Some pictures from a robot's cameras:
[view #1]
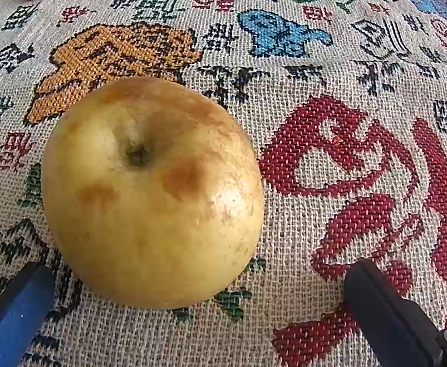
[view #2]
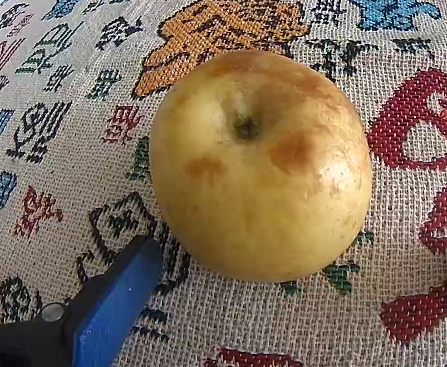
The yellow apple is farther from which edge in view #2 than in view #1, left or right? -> left
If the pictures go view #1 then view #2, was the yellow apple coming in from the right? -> no
